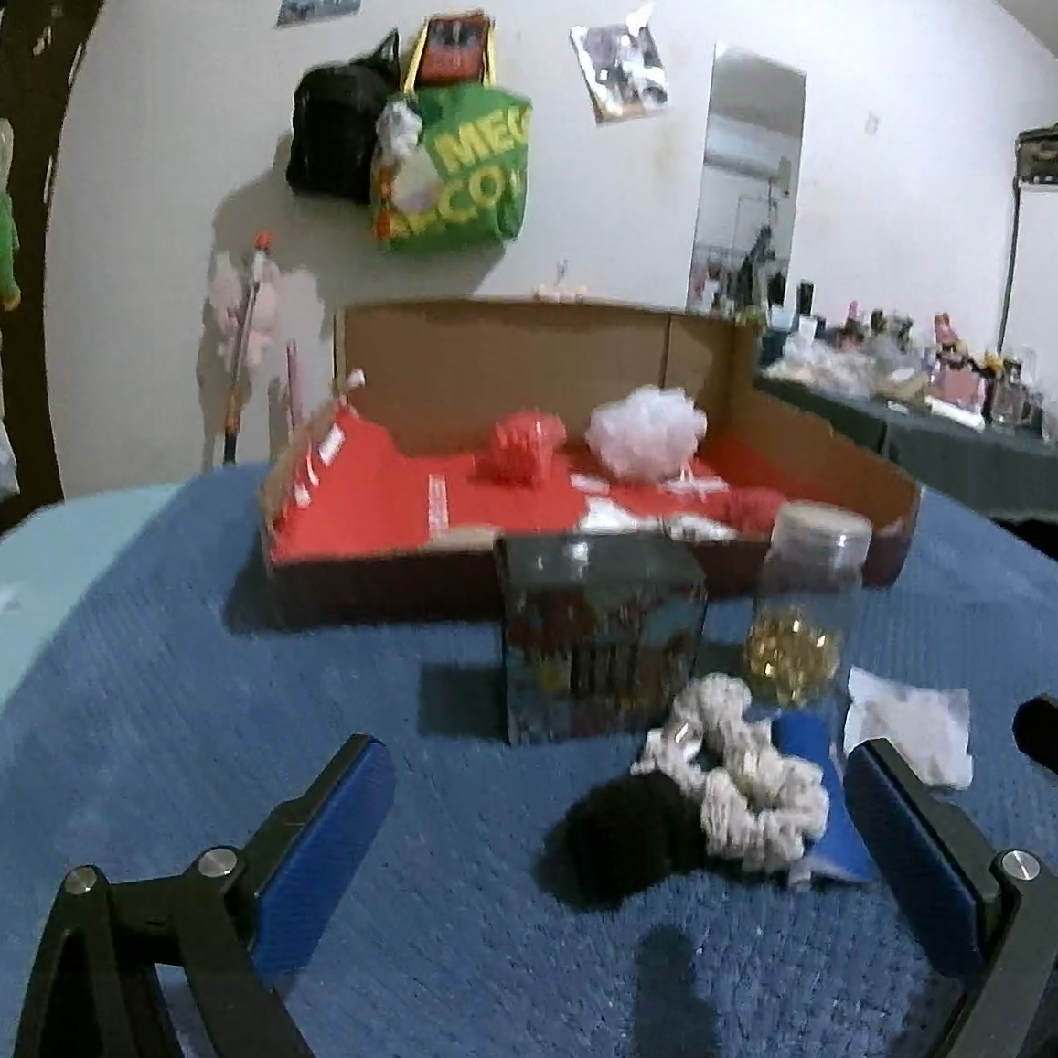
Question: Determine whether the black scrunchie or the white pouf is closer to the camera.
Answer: The black scrunchie, I think.

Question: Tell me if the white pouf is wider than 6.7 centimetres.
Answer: yes

